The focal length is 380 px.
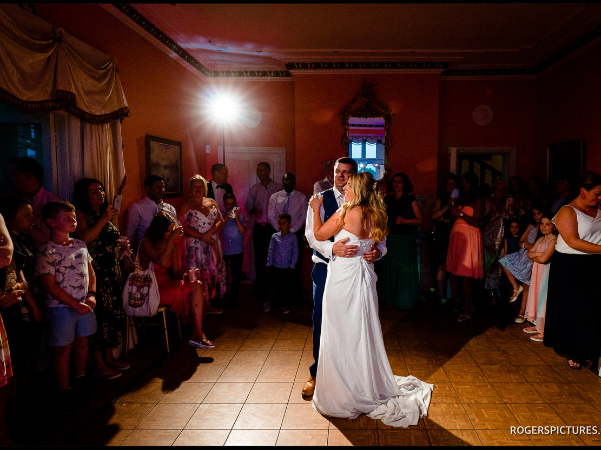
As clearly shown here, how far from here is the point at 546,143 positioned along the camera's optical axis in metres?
5.87

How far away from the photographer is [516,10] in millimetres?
4144

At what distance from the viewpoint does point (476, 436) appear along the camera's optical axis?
2381 mm

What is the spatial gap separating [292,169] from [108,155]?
133 inches

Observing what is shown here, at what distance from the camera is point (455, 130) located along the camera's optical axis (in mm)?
6276

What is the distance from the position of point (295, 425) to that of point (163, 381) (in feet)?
4.23

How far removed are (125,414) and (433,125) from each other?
5428 mm

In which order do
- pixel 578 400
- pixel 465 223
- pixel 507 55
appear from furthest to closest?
pixel 507 55
pixel 465 223
pixel 578 400

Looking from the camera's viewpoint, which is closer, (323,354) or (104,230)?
(323,354)

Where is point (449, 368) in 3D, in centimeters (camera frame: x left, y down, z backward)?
(-130, 126, -332)

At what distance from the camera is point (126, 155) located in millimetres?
4049

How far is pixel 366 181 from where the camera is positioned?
2571 mm

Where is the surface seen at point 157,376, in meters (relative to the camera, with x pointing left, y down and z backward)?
(1.22, 1.30, -3.25)

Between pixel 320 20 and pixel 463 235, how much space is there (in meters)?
3.12

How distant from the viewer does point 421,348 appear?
12.4 feet

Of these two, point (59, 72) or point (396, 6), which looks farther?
point (396, 6)

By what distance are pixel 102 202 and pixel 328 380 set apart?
7.61ft

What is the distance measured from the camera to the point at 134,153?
4213 mm

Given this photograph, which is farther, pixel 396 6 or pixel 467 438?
pixel 396 6

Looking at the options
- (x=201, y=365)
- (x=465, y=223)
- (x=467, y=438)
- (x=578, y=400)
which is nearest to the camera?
(x=467, y=438)

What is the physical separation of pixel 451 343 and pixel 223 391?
7.61 feet

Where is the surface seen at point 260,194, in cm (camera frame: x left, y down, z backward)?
(64, -48, -605)

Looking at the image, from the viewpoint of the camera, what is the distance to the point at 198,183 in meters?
4.47
